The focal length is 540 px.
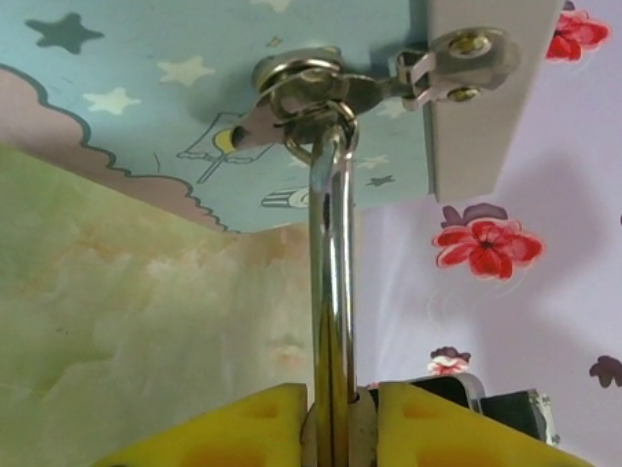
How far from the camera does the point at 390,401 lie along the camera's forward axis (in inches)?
3.28

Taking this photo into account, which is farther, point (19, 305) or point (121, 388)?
point (121, 388)

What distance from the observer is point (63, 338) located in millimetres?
132

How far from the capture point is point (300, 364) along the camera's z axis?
342mm

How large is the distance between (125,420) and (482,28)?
14.5cm

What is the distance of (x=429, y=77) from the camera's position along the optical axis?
70 mm

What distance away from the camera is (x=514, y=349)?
0.58 meters

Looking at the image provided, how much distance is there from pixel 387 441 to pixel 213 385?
0.512ft

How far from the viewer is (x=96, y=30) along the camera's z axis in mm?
62

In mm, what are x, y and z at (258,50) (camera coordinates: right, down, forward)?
(-7, -23, 67)

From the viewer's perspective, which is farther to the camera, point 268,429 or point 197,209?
point 197,209

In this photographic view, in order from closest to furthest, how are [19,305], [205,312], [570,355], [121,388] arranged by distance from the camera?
1. [19,305]
2. [121,388]
3. [205,312]
4. [570,355]

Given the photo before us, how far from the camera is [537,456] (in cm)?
6.7

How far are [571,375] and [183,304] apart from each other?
0.51 m

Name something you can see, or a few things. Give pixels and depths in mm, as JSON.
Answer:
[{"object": "shackle", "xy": [331, 254], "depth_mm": 73}, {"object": "hasp", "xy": [321, 88], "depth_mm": 72}, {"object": "blue cartoon tin", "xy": [170, 35], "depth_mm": 64}]

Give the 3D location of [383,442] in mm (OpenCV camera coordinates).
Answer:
(10, 28, 73)

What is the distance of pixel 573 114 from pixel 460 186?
590 mm

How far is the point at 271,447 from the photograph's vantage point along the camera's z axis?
7.1 cm
